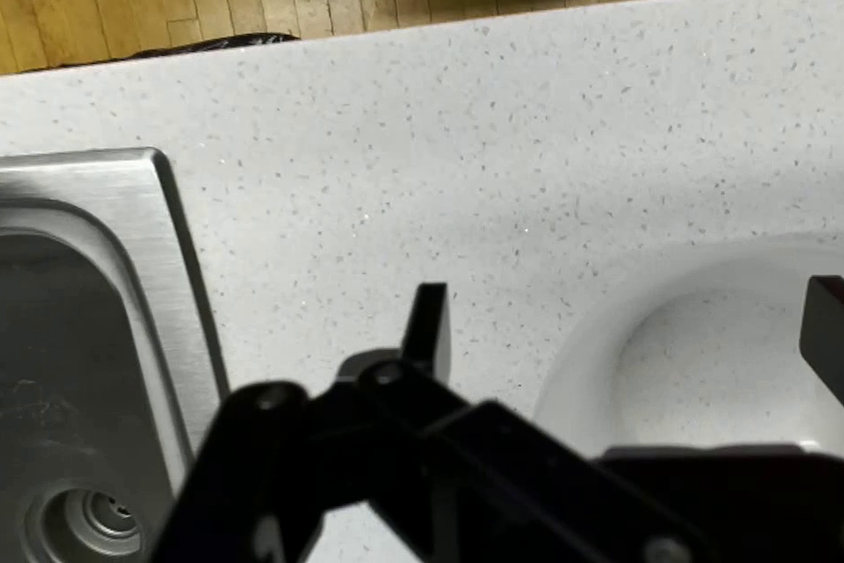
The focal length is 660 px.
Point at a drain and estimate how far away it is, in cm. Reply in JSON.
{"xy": [82, 528], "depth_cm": 40.8}
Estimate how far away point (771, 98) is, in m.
0.312
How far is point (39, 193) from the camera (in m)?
0.338
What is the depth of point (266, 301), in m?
0.351
